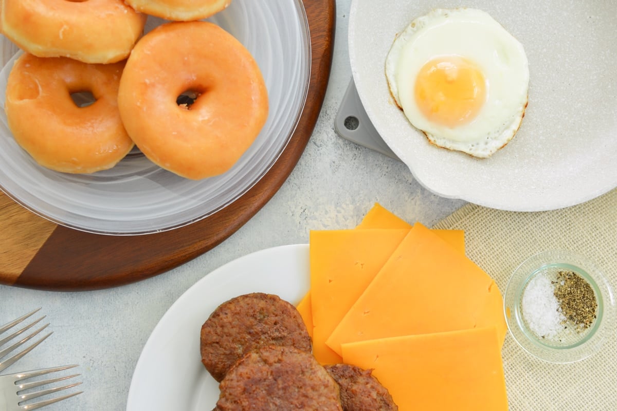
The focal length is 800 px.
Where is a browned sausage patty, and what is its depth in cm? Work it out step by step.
Location: (250, 330)
Opposite edges: (200, 346), (299, 314)
Apparent span = √((299 - 200)² + (346 - 314)²) = 104 px
True span ≈ 6.1 cm
Distance from the camera = focal length · true span / apparent span = 800 · 6.1 / 104 = 46.9 cm
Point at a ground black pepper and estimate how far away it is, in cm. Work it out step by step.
Location: (576, 299)
Opposite edges: (562, 271), (588, 327)
Apparent span = √((588 - 562)² + (327 - 271)²) = 62 px
True span ≈ 3.8 cm
Distance from the camera = focal length · true span / apparent span = 800 · 3.8 / 62 = 49.0 cm
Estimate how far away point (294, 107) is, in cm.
47.9
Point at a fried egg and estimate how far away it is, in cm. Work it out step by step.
Location: (459, 80)
Opposite edges: (413, 21), (509, 141)
Apparent span = √((509 - 413)² + (141 - 21)²) = 154 px
True span ≈ 9.4 cm
Distance from the camera = focal length · true span / apparent span = 800 · 9.4 / 154 = 48.8 cm
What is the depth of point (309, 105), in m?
0.49
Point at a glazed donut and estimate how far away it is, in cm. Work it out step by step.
Location: (213, 105)
Opposite edges: (166, 23), (219, 173)
Apparent span = √((219 - 166)² + (173 - 23)²) = 159 px
True span ≈ 8.6 cm
Distance from the camera = focal length · true span / apparent span = 800 · 8.6 / 159 = 43.3 cm
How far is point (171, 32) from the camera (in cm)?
43.2
